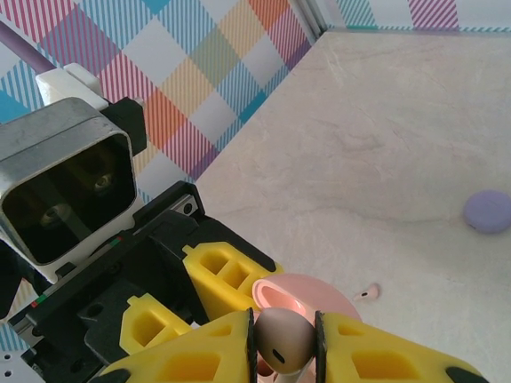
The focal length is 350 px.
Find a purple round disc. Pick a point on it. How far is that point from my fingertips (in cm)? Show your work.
Where the fingertips would meet: at (285, 331), depth ≈ 9.3 cm
Purple round disc: at (490, 211), depth ≈ 37.8 cm
Forward = object depth - fingertip depth = 37.8 - 9.3 = 28.5 cm
Right of the fingertips ≈ 22.7 cm
Down from the fingertips ≈ -2.3 cm
Total distance = sqrt(forward^2 + right^2 + down^2) = sqrt(28.5^2 + 22.7^2 + (-2.3)^2) = 36.5 cm
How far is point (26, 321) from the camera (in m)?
0.129
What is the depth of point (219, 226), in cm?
15.8
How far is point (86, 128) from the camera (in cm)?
10.4
